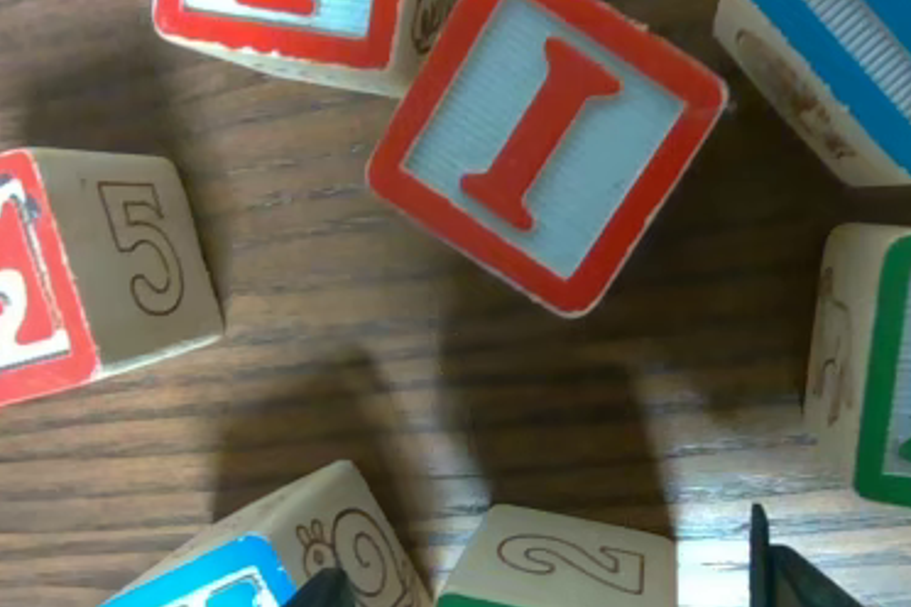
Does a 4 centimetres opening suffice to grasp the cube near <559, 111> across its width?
yes
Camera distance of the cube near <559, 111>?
8.4 centimetres
